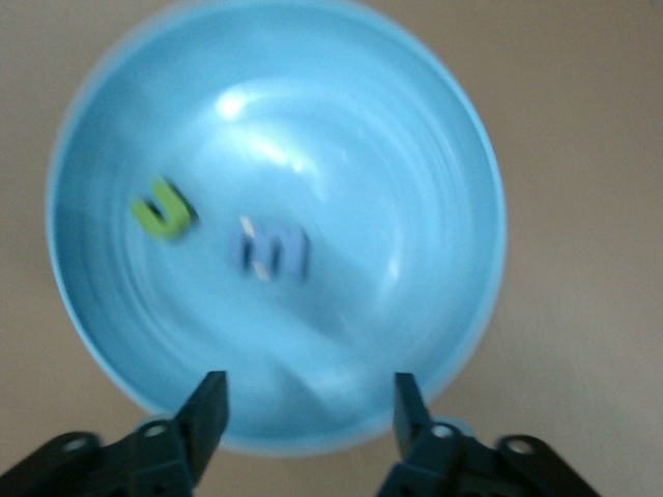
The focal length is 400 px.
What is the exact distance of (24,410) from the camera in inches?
8.52

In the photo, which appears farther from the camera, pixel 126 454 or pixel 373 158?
pixel 373 158

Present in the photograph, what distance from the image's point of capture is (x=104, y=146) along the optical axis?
180 millimetres

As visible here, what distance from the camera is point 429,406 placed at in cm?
20.9

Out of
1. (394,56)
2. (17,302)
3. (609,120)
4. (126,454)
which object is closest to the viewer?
(126,454)

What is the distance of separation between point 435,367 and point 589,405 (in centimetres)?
9.2

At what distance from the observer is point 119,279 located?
19.5 centimetres

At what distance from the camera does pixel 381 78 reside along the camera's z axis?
175 millimetres

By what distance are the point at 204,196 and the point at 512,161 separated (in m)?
0.150

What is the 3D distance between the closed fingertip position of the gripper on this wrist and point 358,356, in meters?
0.042

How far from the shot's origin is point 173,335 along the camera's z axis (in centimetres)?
19.9

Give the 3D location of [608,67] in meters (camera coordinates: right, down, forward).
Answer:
(0.128, -0.087, 0.186)

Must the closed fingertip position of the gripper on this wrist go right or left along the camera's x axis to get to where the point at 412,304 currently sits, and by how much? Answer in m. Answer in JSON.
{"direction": "right", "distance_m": 0.048}

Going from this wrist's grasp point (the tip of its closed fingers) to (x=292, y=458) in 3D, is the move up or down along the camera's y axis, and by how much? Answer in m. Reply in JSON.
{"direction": "down", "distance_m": 0.048}

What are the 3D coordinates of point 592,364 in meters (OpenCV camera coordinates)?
(0.132, 0.057, 0.204)

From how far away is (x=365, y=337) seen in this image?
0.650 feet

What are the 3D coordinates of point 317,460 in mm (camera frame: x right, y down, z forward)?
(-9, 112, 215)

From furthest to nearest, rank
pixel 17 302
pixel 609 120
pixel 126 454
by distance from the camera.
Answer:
pixel 17 302 → pixel 609 120 → pixel 126 454

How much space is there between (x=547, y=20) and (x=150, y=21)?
187mm

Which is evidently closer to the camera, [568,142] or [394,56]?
[394,56]

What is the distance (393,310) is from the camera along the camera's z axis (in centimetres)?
19.5

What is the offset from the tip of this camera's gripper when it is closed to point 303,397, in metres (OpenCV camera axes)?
(-0.005, 0.008, 0.032)

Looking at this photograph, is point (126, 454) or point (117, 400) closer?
point (126, 454)

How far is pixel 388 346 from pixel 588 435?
119mm

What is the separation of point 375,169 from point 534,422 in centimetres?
15.5

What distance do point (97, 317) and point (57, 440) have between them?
0.095 m

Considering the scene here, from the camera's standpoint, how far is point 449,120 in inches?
6.75
